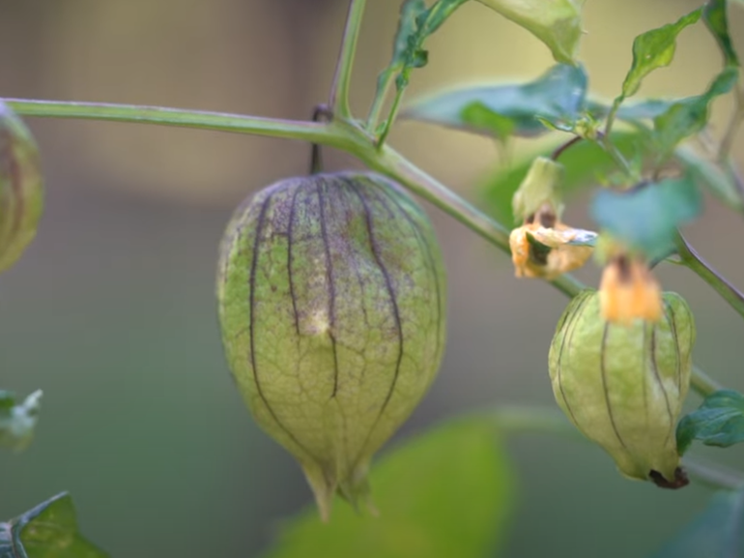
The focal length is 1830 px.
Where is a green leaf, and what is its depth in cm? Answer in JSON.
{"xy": [508, 103], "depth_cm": 27.9}
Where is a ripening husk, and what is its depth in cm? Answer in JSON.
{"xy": [332, 318], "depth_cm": 23.1}
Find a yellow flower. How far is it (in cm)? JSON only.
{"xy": [547, 247], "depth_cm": 23.2}
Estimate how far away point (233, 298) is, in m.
0.237
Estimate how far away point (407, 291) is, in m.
0.233
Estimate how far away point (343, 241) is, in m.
0.236
